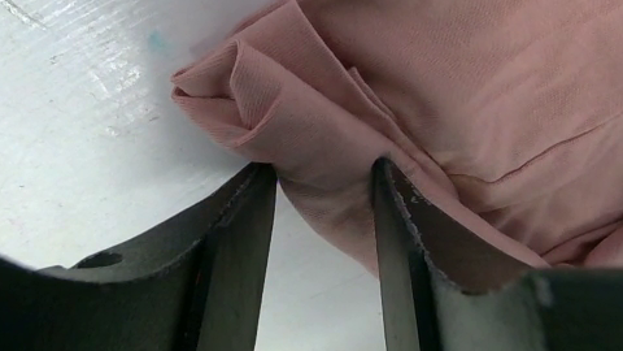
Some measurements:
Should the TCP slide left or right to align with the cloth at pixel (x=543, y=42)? Right.
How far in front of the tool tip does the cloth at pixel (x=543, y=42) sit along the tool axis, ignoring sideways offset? 29 mm.
